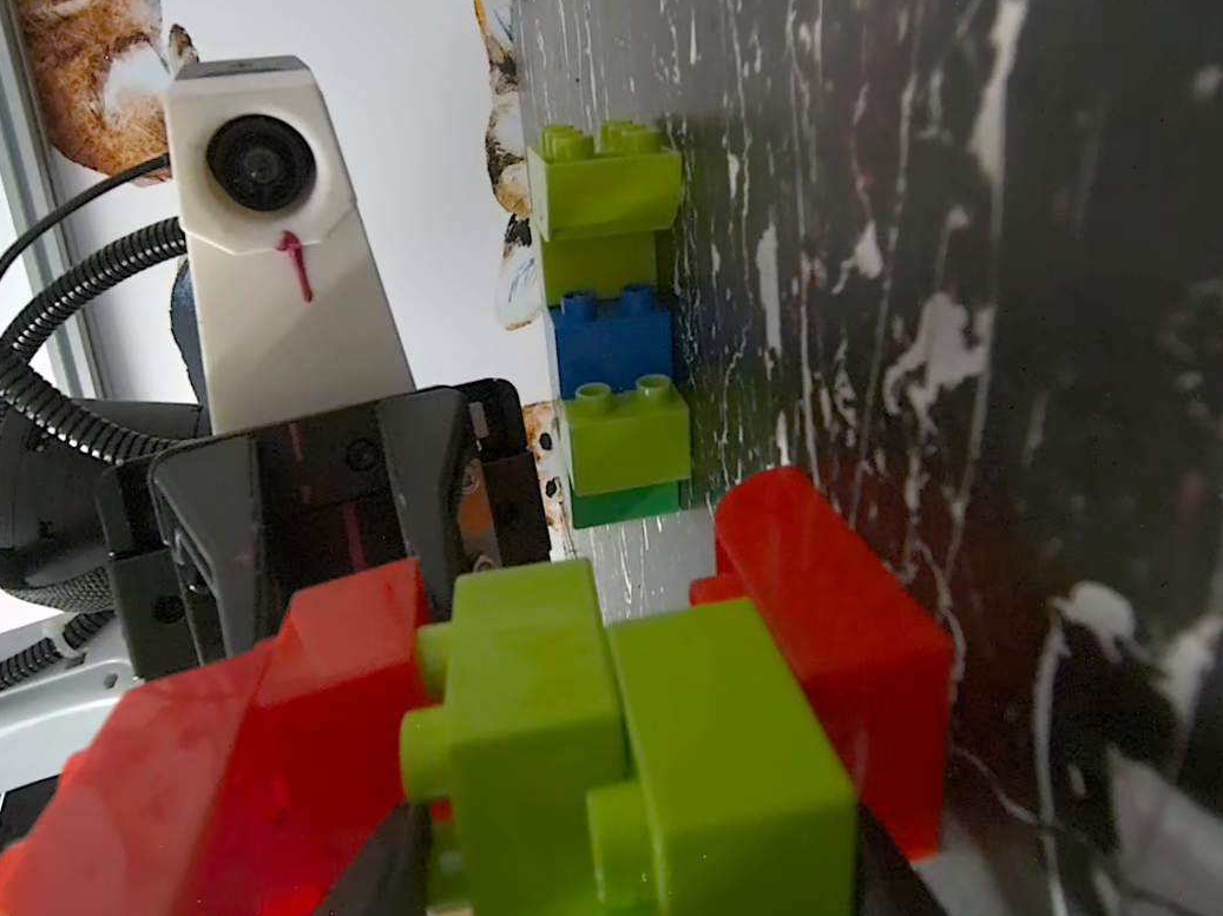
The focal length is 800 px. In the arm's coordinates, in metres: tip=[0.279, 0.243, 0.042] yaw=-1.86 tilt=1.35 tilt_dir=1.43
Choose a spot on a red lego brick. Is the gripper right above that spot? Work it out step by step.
Red lego brick: pixel (861, 644)
Going straight down, the gripper lands at: (641, 845)
Offset right in the picture ≈ -0.002 m
Offset up in the picture ≈ 0.025 m
Picture right, in the arm's axes = (cos(yaw), sin(yaw)) = (cos(-1.86), sin(-1.86)) = (-0.285, -0.958)
Picture up, in the arm's axes = (-sin(yaw), cos(yaw)) = (0.958, -0.285)
Move = offset right × picture right + offset up × picture up = -0.002 × (-0.285, -0.958) + 0.025 × (0.958, -0.285) = (0.025, -0.005) m
Target = tip + move = (0.279, 0.243) + (0.025, -0.005) = (0.304, 0.238) m
Distance to move = √(0.025² + (-0.005)²) = 0.025 m
Lined up (within 0.02 m)? 0.025 ≥ 0.02, so no
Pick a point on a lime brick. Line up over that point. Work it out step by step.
Lime brick: pixel (727, 836)
Going straight down, the gripper lands at: (641, 845)
Offset right in the picture ≈ 0.015 m
Offset up in the picture ≈ 0.027 m
Picture right, in the arm's axes = (cos(yaw), sin(yaw)) = (cos(-1.86), sin(-1.86)) = (-0.285, -0.958)
Picture up, in the arm's axes = (-sin(yaw), cos(yaw)) = (0.958, -0.285)
Move = offset right × picture right + offset up × picture up = 0.015 × (-0.285, -0.958) + 0.027 × (0.958, -0.285) = (0.022, -0.022) m
Target = tip + move = (0.279, 0.243) + (0.022, -0.022) = (0.301, 0.221) m
Distance to move = √(0.022² + (-0.022)²) = 0.031 m
Lined up to begin with (within 0.02 m)? 0.031 ≥ 0.02, so no
